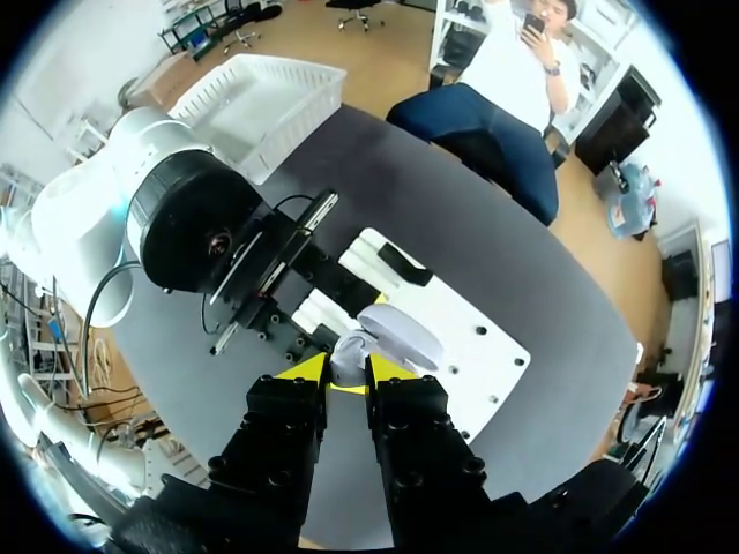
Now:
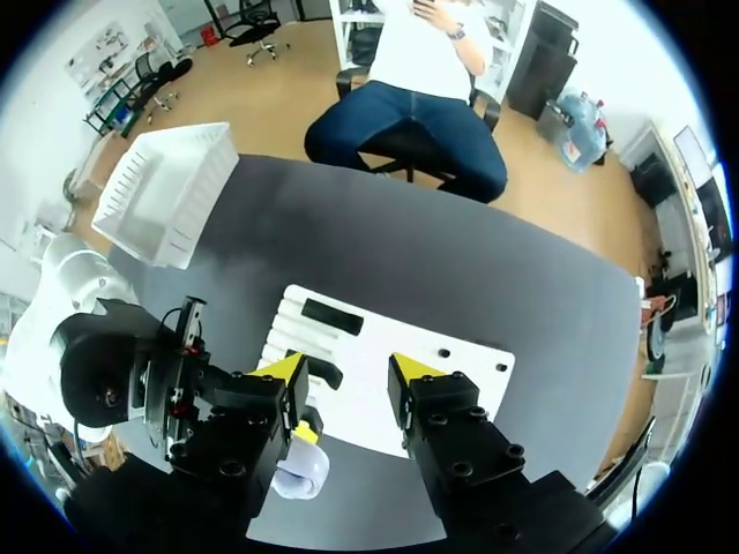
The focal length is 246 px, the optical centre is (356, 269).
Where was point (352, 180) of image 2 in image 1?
[442, 161]
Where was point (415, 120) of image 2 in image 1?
[491, 133]
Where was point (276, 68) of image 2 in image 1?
[366, 40]
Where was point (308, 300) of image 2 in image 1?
[387, 244]
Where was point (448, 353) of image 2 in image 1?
[485, 332]
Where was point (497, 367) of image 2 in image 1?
[515, 361]
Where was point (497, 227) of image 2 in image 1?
[544, 243]
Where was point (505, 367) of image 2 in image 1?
[522, 363]
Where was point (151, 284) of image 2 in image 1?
hidden
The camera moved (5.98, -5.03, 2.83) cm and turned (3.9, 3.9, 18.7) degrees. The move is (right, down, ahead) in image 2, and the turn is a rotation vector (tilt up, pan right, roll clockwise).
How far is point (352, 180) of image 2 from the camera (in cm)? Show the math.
In image 1: (442, 161)
Lens distortion: too large to triangulate
Depth: about 33.1 cm
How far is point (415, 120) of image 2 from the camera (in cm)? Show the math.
In image 1: (491, 133)
Lens distortion: too large to triangulate
Depth: about 69.2 cm
